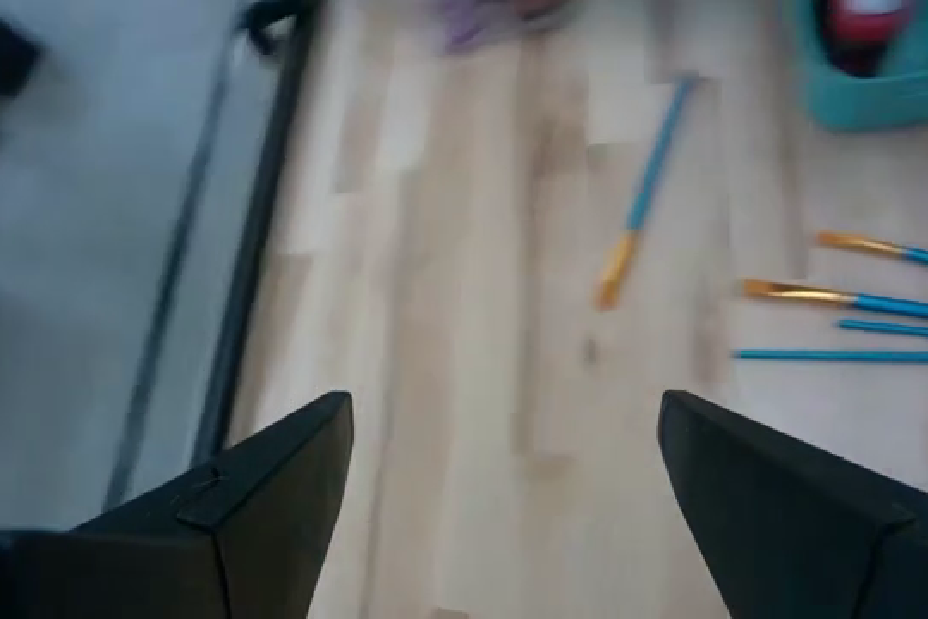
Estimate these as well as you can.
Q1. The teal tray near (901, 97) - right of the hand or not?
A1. yes

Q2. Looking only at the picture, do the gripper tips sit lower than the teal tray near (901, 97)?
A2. Yes.

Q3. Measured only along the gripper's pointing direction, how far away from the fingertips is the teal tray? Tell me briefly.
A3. 22.6 centimeters.

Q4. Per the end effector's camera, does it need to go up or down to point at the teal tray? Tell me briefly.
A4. Nudge it up.

